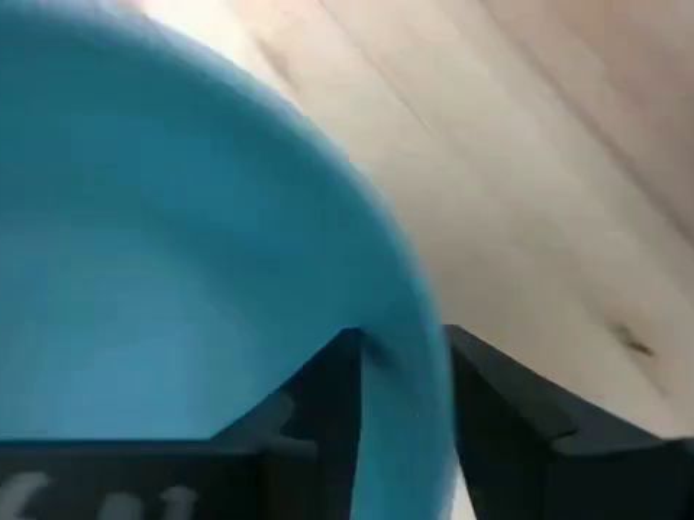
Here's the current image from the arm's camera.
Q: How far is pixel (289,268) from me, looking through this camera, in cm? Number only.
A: 12.2
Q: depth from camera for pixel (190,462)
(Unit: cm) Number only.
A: 3.5
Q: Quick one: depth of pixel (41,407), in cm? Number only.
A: 13.5
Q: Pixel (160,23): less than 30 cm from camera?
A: yes
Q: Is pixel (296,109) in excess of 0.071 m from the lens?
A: yes
